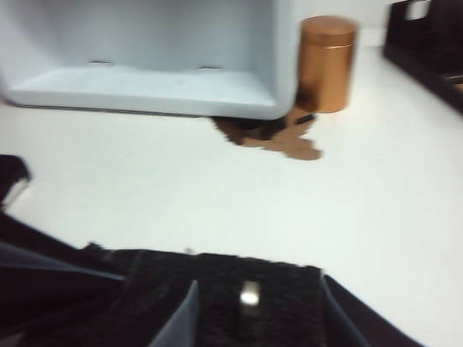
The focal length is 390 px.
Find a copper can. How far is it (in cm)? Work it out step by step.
Position in the image: (325, 61)
Endpoints: (321, 112), (330, 16)
Size in the image = √((330 - 321)² + (112 - 16)²) = 96 px
Physical size ≈ 7.2 cm
Depth = focal length × physical size / size in the image = 390 × 7.2 / 96 = 29.2 cm
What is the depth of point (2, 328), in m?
0.110
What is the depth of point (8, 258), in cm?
10.2
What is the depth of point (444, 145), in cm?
27.9
